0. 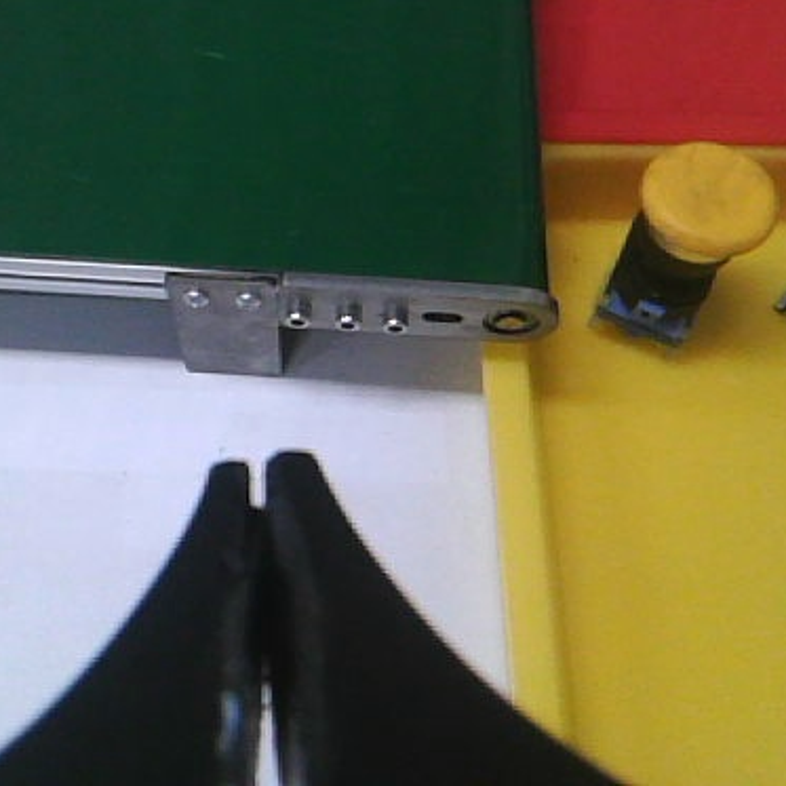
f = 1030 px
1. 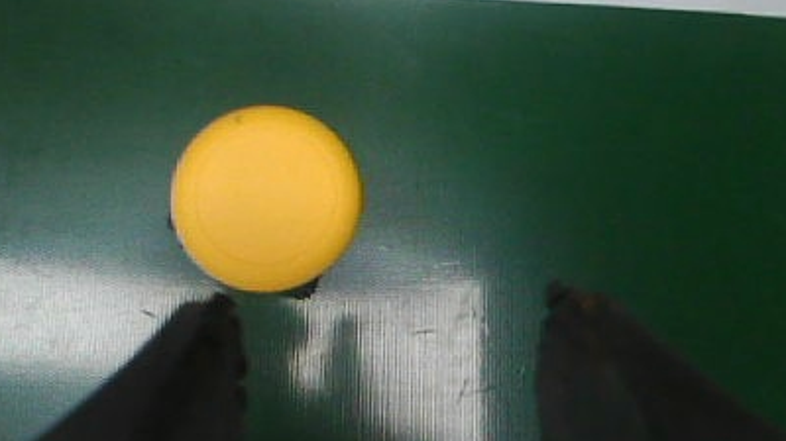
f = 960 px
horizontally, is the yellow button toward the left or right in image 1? Left.
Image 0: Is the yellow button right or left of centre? Right.
